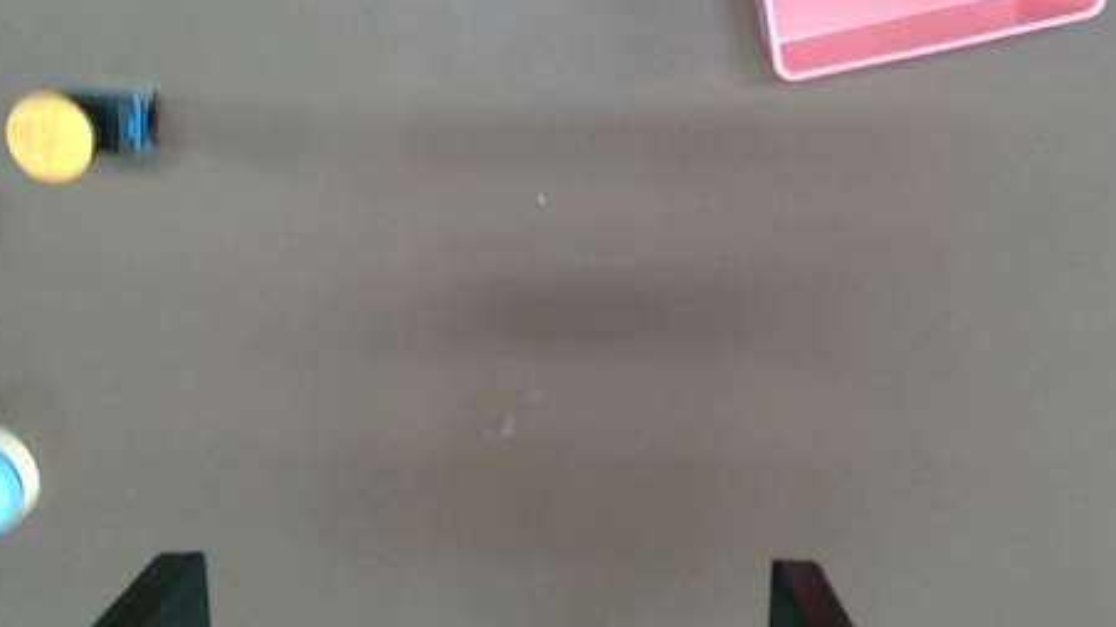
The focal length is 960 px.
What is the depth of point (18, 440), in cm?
56.3
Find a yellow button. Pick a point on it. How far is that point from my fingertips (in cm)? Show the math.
Where the fingertips would meet: at (498, 583), depth ≈ 16.4 cm
Yellow button: at (48, 127), depth ≈ 43.3 cm
Forward = object depth − fingertip depth = 43.3 − 16.4 = 26.9 cm
Right of the fingertips ≈ -22.3 cm
Down from the fingertips ≈ -10.9 cm
Total distance = √(forward² + right² + down²) = √(26.9² + (-22.3)² + (-10.9)²) = 36.6 cm
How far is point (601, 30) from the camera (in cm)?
48.9
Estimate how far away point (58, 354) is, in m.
0.547
